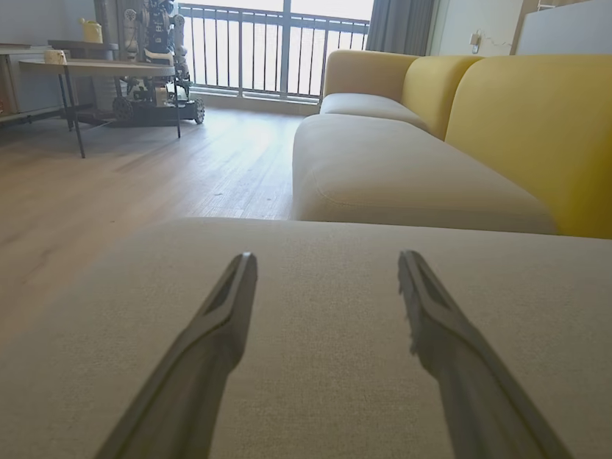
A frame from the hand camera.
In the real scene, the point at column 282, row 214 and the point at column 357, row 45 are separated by 306 cm, point to point.
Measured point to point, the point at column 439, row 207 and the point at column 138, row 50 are 285 cm apart.
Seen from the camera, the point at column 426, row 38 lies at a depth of 354 cm.
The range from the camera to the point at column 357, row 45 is 383 cm.
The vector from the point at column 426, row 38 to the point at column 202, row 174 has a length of 289 cm.
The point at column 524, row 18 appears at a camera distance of 172 cm.
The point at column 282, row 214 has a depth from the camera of 154 cm.
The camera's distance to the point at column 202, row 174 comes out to 192 cm.
